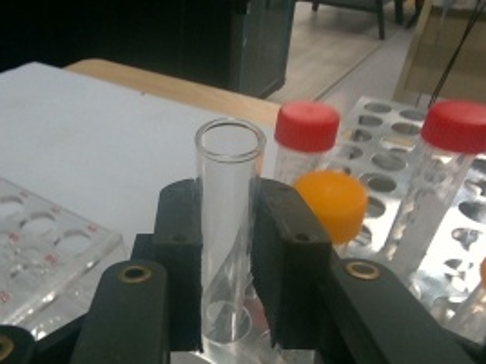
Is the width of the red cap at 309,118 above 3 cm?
no
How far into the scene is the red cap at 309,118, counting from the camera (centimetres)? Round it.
13 cm
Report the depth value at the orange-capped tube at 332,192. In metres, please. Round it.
0.11 m
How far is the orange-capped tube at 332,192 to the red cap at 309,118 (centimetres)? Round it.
4 cm
